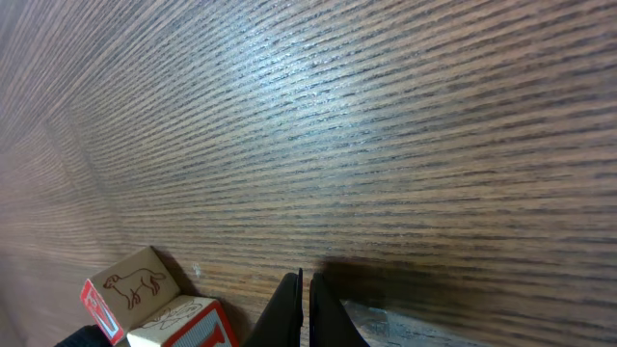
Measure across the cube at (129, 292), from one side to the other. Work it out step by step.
Real span ≈ 2.9 cm
Edge pixels: (110, 266), (147, 317)
Apparent span = √((147 - 110)² + (317 - 266)²) = 63 px
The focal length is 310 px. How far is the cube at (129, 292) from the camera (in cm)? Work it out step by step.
Distance = focal length × real span / apparent span = 310 × 2.9 / 63 = 14.3 cm
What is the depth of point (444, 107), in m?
0.064
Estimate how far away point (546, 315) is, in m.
0.066
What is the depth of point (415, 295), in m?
0.082
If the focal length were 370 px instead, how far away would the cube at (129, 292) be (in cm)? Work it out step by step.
Distance = focal length × real span / apparent span = 370 × 2.9 / 63 = 17.0 cm
